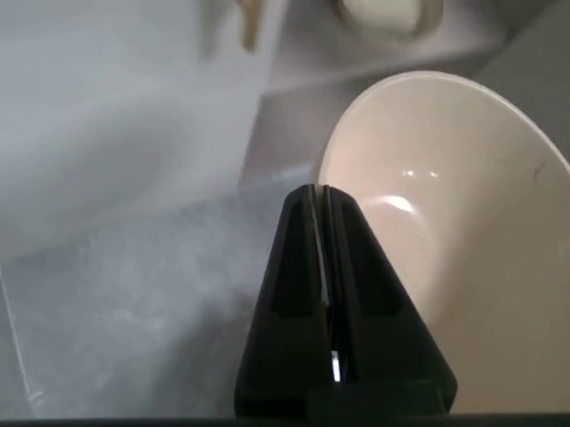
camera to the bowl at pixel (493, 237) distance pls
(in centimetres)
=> 19.2
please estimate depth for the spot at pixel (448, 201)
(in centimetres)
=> 19.7
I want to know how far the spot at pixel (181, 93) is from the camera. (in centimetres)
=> 34.2
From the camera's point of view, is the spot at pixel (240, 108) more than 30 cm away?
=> yes
